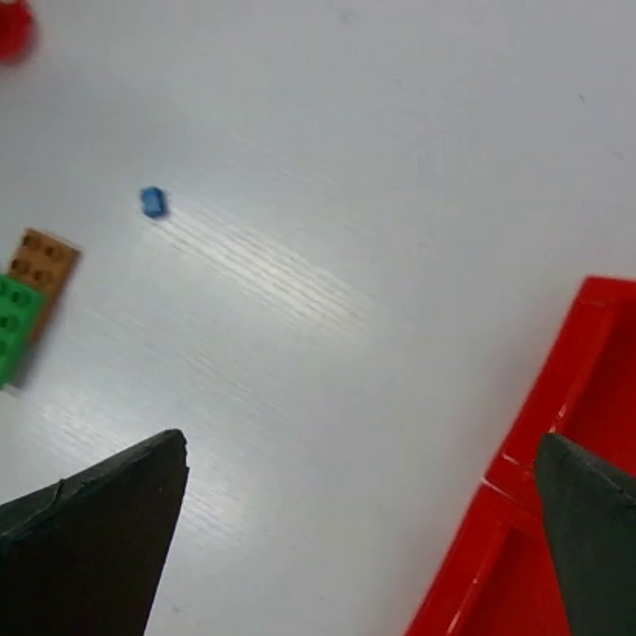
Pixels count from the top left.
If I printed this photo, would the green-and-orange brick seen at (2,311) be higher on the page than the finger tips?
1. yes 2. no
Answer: 1.
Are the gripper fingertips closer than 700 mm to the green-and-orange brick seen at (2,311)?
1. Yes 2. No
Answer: 1.
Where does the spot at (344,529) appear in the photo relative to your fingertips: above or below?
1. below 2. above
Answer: 1.
